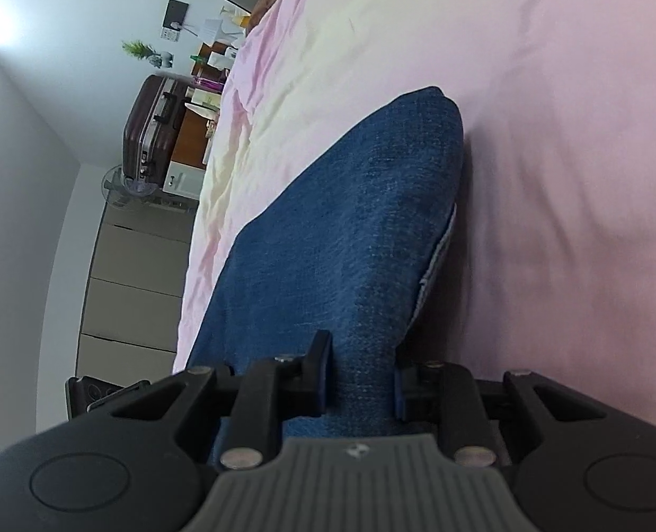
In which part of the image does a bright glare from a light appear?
A bright glare appears in the upper left corner of the image.
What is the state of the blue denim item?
Folded
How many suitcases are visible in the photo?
There is one suitcase visible.
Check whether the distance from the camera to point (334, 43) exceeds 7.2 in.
Yep.
